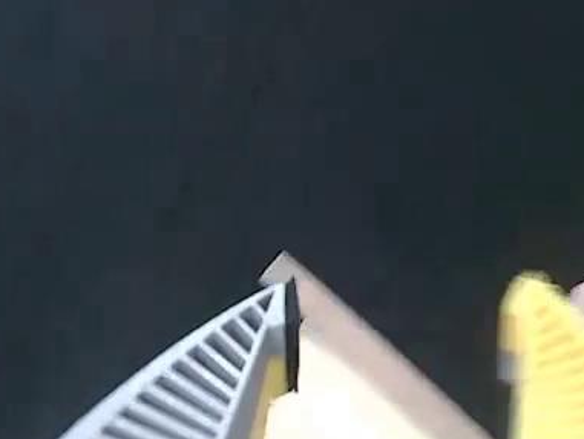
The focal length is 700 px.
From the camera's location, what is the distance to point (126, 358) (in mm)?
258

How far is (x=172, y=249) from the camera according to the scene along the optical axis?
0.273 m

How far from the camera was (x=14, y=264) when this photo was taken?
26.3 centimetres

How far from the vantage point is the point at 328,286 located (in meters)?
0.276

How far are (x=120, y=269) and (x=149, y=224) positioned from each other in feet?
0.066

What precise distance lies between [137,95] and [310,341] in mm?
123

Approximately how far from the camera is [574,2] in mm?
340

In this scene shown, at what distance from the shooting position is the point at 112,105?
0.289 metres

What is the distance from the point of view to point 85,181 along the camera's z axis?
0.277m

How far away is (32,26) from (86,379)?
0.147 metres

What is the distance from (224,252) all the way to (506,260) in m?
0.118

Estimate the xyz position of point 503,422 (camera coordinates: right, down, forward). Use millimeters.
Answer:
(81, 78, 269)

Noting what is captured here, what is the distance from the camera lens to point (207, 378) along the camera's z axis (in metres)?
0.104

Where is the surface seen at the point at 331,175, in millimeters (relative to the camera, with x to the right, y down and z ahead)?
(17, -18, 293)

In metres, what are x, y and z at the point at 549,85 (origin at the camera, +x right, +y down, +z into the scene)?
(0.123, -0.064, 0.323)

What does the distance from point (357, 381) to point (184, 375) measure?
17.0 centimetres

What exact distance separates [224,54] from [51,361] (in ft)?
0.465

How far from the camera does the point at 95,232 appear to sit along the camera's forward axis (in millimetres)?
271
